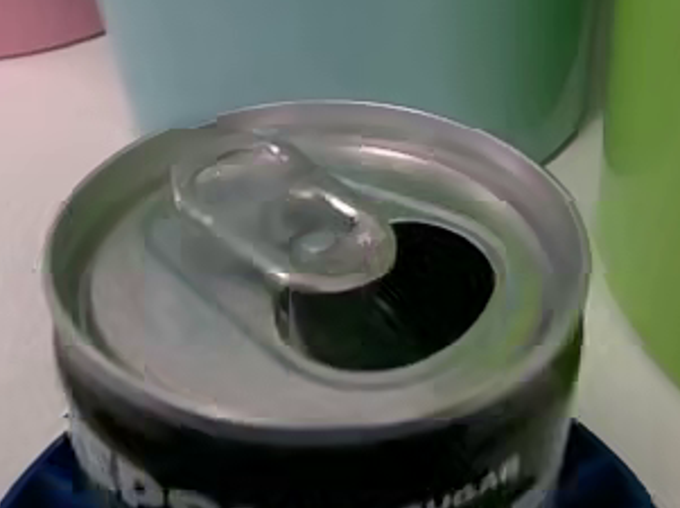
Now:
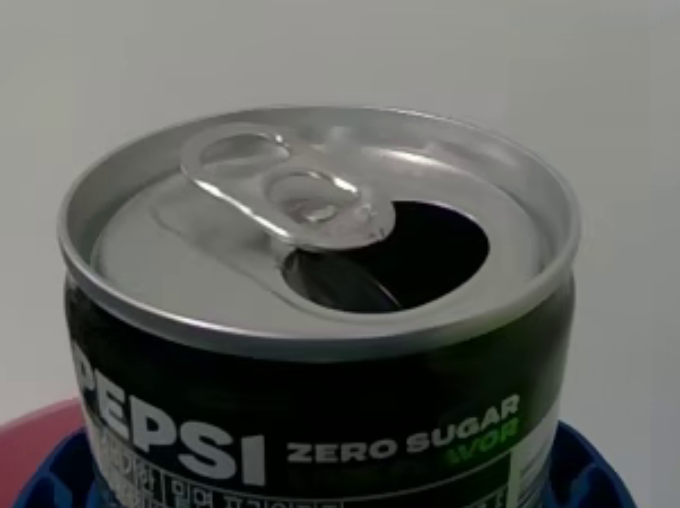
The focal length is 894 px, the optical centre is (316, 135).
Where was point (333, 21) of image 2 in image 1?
out of view
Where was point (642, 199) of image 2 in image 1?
out of view
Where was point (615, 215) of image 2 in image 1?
out of view
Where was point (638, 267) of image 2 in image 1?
out of view
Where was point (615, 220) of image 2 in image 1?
out of view
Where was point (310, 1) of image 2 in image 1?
out of view
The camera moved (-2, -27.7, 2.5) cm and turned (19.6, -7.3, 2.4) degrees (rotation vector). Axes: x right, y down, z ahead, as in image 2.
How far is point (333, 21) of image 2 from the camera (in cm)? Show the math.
In image 1: out of view, so can't triangulate
Estimated depth ≈ 27.6 cm
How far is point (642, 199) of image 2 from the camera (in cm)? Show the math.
In image 1: out of view, so can't triangulate
Estimated depth ≈ 23.5 cm
